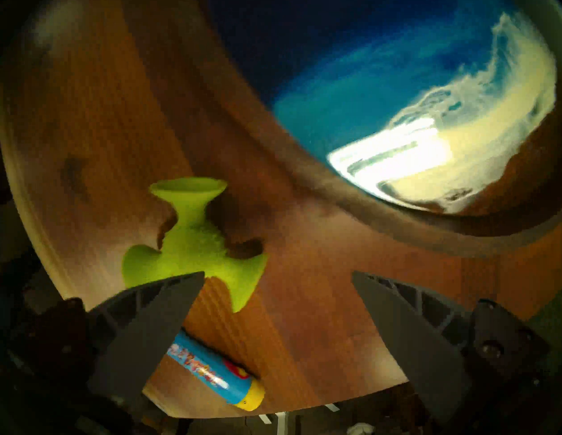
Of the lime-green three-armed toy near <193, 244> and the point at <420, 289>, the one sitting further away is the lime-green three-armed toy near <193, 244>.
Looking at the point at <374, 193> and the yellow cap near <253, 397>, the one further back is the yellow cap near <253, 397>.
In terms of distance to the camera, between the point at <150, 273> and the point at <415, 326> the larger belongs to the point at <150, 273>.
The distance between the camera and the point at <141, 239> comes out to 0.191 metres.
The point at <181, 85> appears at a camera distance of 0.149 metres.
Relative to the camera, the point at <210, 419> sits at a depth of 1.603 metres.
